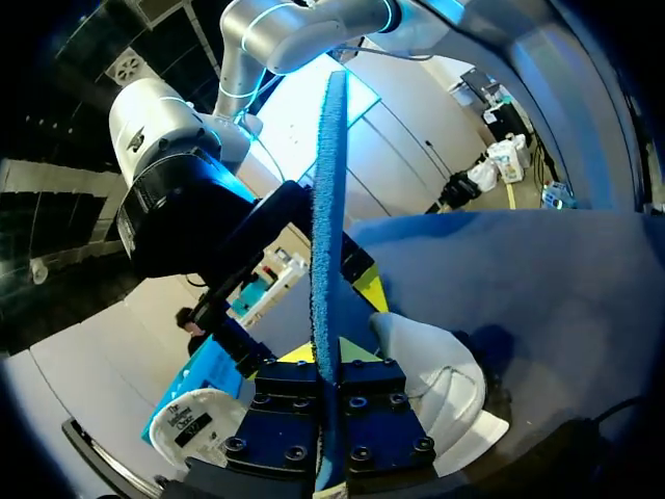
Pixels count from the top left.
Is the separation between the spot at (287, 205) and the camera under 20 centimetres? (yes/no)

yes

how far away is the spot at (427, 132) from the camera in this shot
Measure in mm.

The spot at (427, 132) lies at roughly 1954 millimetres from the camera.

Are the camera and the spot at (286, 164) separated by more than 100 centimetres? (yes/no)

yes

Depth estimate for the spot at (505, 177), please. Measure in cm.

The estimated depth of the spot at (505, 177) from the camera is 138.4 centimetres.

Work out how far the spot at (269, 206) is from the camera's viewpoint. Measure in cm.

The estimated depth of the spot at (269, 206) from the camera is 13.1 centimetres.

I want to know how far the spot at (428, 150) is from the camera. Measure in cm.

The spot at (428, 150) is at a depth of 201.1 centimetres.

